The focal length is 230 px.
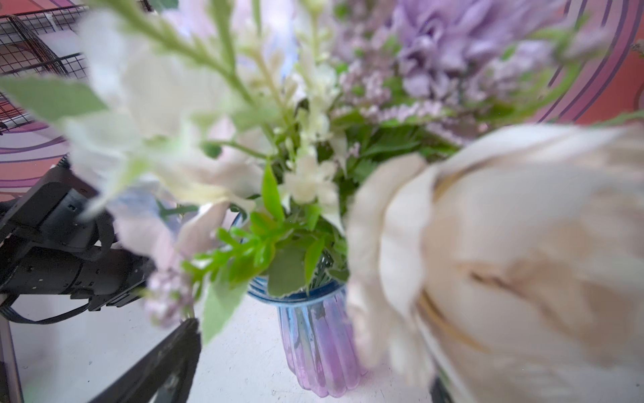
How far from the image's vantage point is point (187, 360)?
81 mm

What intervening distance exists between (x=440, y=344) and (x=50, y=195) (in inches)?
12.84

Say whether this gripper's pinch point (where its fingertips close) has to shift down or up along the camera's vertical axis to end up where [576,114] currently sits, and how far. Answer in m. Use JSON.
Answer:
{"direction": "up", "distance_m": 0.185}

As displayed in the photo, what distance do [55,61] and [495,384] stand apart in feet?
1.995

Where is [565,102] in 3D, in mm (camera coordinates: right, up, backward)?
(427, 153, -375)

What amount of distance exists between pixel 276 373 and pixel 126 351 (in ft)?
0.779

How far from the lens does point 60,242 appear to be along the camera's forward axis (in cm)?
22.9

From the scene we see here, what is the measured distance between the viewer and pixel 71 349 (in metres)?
0.351

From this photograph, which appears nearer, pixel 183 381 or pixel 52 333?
pixel 183 381

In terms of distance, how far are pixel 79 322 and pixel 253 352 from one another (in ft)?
1.071

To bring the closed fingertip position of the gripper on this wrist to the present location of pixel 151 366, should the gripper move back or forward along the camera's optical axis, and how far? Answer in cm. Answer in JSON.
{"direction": "back", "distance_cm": 2.9}

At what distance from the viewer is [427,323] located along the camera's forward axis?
0.213 feet

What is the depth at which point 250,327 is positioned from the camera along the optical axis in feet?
1.082

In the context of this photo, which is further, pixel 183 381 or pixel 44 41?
pixel 44 41

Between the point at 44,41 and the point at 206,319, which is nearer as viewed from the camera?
the point at 206,319

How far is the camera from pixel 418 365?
0.065 meters

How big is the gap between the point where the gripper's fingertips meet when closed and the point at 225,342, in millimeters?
289

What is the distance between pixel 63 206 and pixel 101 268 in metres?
0.099

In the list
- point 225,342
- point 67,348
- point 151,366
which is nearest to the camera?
point 151,366

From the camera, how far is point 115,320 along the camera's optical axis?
375mm

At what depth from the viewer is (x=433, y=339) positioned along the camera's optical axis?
64mm

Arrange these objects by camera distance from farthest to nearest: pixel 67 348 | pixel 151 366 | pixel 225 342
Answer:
pixel 67 348 → pixel 225 342 → pixel 151 366

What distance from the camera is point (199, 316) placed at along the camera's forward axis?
0.249ft

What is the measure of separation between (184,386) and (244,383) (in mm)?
255

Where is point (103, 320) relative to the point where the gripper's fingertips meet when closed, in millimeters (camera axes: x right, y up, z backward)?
(-343, -138, -283)

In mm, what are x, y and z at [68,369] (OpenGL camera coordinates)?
(-351, -232, -329)

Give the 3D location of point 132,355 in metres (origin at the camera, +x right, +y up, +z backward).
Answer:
(-0.258, -0.212, -0.329)
